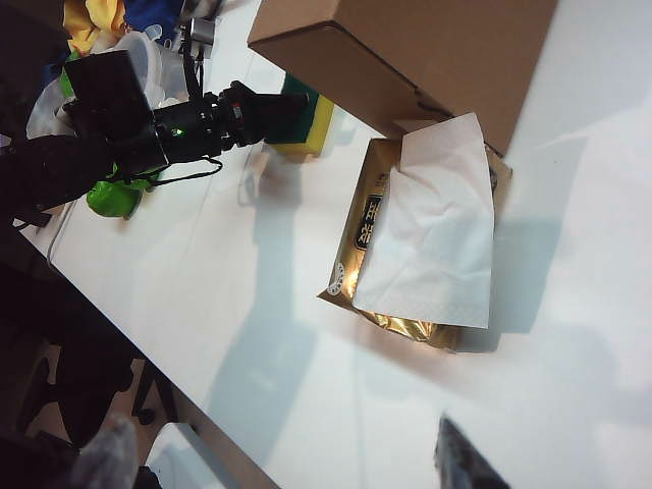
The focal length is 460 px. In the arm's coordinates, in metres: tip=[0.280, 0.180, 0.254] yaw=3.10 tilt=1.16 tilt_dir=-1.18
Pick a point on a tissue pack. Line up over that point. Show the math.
Tissue pack: pixel (428, 245)
Going straight down, the gripper lands at: (616, 451)
Error right in the image ≈ -0.065 m
Error up in the image ≈ 0.117 m
Image right, in the arm's axes = (cos(yaw), sin(yaw)) = (cos(3.10), sin(3.10)) = (-0.999, 0.042)
Image up, in the arm's axes = (-sin(yaw), cos(yaw)) = (-0.042, -0.999)
Move = error right · image right + error up · image up = -0.065 · (-0.999, 0.042) + 0.117 · (-0.042, -0.999) = (0.060, -0.120) m
Target = tip + move = (0.280, 0.180) + (0.060, -0.120) = (0.340, 0.060) m
Length of the move = √(0.060² + (-0.120)²) = 0.134 m
Lined up before moving (within 0.02 m)? 0.134 ≥ 0.02, so no
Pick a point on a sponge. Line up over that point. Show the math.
Sponge: pixel (305, 127)
Going straight down, the gripper lands at: (616, 451)
Error right in the image ≈ -0.216 m
Error up in the image ≈ 0.304 m
Image right, in the arm's axes = (cos(yaw), sin(yaw)) = (cos(3.10), sin(3.10)) = (-0.999, 0.042)
Image up, in the arm's axes = (-sin(yaw), cos(yaw)) = (-0.042, -0.999)
Move = error right · image right + error up · image up = -0.216 · (-0.999, 0.042) + 0.304 · (-0.042, -0.999) = (0.203, -0.313) m
Target = tip + move = (0.280, 0.180) + (0.203, -0.313) = (0.483, -0.133) m
Length of the move = √(0.203² + (-0.313)²) = 0.373 m
Lined up before moving (within 0.02 m)? 0.373 ≥ 0.02, so no
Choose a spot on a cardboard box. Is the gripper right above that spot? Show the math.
Cardboard box: pixel (406, 51)
Going straight down, the gripper lands at: (616, 451)
Error right in the image ≈ -0.025 m
Error up in the image ≈ 0.196 m
Image right, in the arm's axes = (cos(yaw), sin(yaw)) = (cos(3.10), sin(3.10)) = (-0.999, 0.042)
Image up, in the arm's axes = (-sin(yaw), cos(yaw)) = (-0.042, -0.999)
Move = error right · image right + error up · image up = -0.025 · (-0.999, 0.042) + 0.196 · (-0.042, -0.999) = (0.017, -0.197) m
Target = tip + move = (0.280, 0.180) + (0.017, -0.197) = (0.297, -0.017) m
Length of the move = √(0.017² + (-0.197)²) = 0.198 m
Lined up (within 0.02 m)? 0.198 ≥ 0.02, so no
